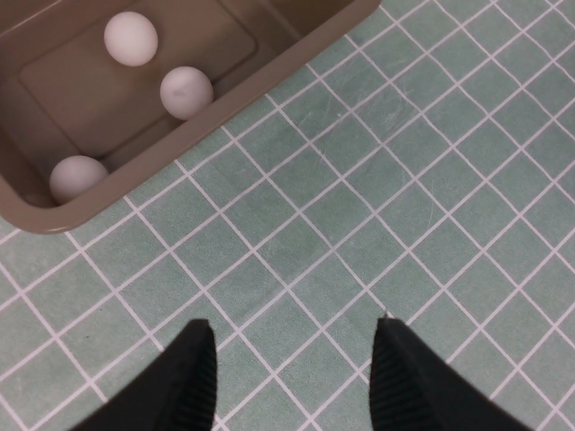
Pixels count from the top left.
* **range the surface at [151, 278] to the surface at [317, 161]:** 15.7 centimetres.
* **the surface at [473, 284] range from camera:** 41.8 centimetres.
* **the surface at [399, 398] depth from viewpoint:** 9.7 centimetres.
